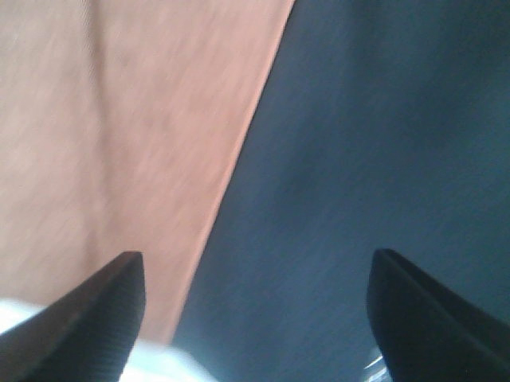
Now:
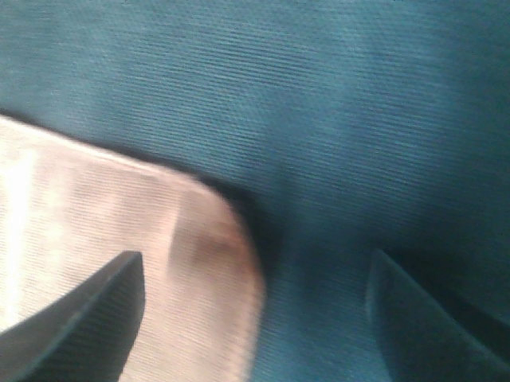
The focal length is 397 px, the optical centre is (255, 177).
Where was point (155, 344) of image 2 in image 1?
out of view
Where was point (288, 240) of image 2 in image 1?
out of view
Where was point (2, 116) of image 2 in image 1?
out of view
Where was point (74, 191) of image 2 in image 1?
out of view
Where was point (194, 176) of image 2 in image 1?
out of view
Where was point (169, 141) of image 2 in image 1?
out of view
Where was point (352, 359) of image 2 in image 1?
out of view
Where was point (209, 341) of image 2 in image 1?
out of view
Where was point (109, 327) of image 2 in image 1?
on the gripper
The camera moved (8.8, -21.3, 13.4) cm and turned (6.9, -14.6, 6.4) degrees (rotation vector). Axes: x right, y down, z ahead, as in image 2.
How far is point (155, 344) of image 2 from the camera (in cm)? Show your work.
Same point in image 1: out of view, so can't triangulate
Depth ≈ 14.7 cm
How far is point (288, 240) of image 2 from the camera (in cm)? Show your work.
Same point in image 1: out of view, so can't triangulate
Depth ≈ 13.0 cm
